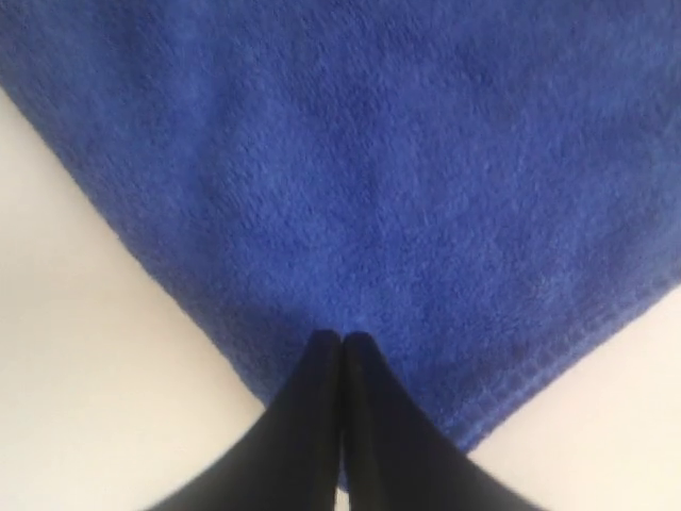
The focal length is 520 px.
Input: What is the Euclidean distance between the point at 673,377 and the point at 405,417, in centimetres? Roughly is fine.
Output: 10 centimetres
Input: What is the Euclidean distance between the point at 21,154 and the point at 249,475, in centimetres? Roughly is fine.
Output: 11 centimetres
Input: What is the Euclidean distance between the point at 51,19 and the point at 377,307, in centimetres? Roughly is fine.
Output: 10 centimetres
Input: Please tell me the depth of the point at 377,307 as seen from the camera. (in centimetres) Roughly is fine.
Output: 13 centimetres
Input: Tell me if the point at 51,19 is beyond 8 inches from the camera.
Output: No
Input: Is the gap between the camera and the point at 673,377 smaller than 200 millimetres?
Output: Yes
